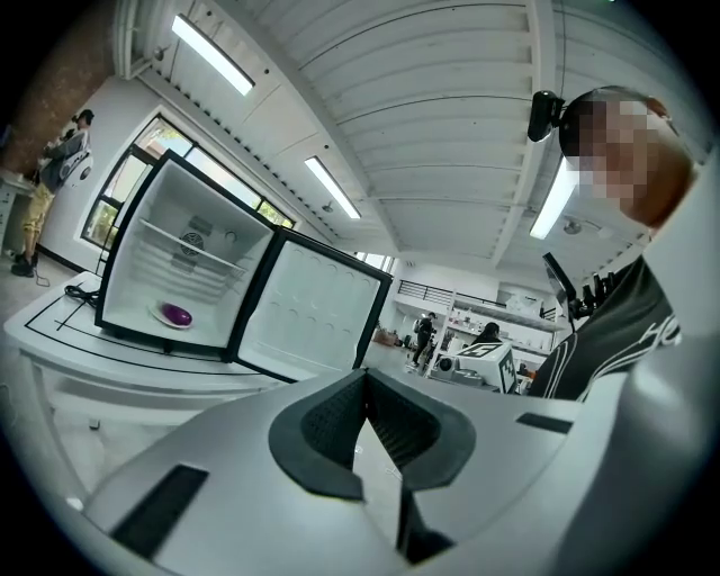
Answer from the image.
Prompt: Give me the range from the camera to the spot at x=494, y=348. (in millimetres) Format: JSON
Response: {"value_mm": 187}

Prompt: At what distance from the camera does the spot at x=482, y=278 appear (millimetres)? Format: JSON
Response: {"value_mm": 3210}

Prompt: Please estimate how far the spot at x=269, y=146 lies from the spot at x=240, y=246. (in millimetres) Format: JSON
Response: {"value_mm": 2655}

